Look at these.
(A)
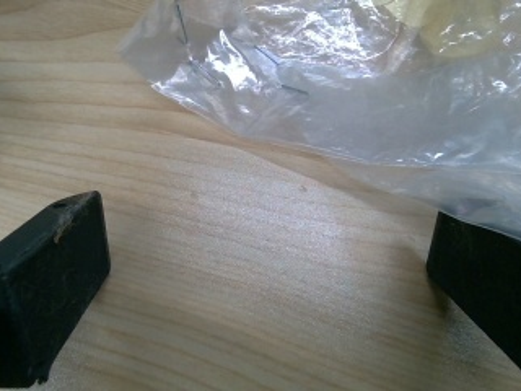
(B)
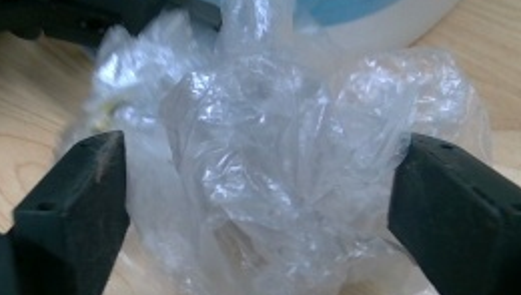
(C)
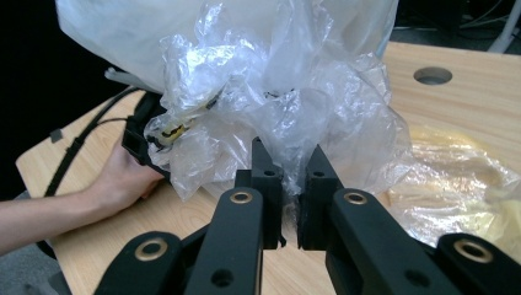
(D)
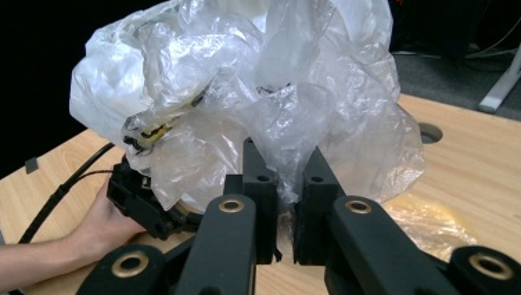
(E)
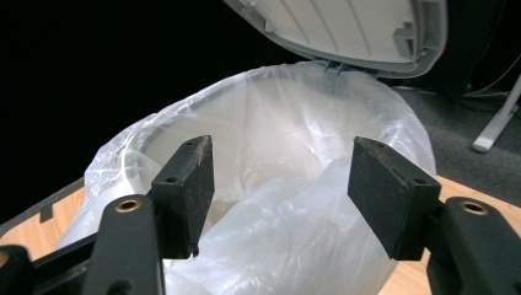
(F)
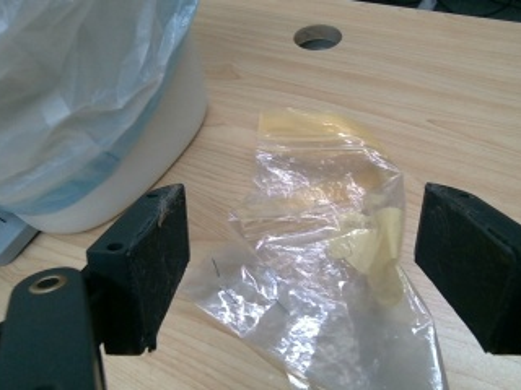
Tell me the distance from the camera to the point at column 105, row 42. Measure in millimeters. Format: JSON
{"value_mm": 166}
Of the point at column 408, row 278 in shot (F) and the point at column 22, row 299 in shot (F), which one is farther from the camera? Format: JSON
{"value": "point at column 408, row 278 in shot (F)"}
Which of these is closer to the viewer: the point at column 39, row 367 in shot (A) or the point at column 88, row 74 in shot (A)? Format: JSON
{"value": "point at column 39, row 367 in shot (A)"}
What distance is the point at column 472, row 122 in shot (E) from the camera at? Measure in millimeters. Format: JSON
{"value_mm": 1462}
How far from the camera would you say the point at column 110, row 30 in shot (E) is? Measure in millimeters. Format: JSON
{"value_mm": 1202}
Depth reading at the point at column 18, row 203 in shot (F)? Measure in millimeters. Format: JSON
{"value_mm": 195}
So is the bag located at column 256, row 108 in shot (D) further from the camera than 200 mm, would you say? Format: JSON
{"value": false}
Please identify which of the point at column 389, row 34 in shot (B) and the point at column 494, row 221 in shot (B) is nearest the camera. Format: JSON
{"value": "point at column 494, row 221 in shot (B)"}
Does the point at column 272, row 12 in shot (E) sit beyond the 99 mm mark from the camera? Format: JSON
{"value": true}
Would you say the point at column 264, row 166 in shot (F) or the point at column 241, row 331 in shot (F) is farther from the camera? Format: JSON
{"value": "point at column 264, row 166 in shot (F)"}
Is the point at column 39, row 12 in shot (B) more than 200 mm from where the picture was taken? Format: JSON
{"value": false}
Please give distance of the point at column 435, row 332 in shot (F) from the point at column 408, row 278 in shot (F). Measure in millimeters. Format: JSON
{"value_mm": 31}
